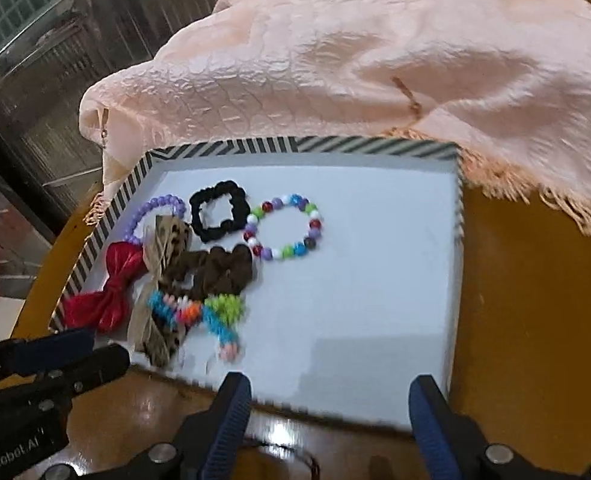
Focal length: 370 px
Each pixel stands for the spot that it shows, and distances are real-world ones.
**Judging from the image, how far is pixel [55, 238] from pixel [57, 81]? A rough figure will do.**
~0.75 metres

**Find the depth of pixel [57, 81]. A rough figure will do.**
~0.76 metres

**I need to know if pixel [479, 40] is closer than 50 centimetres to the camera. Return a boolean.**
True

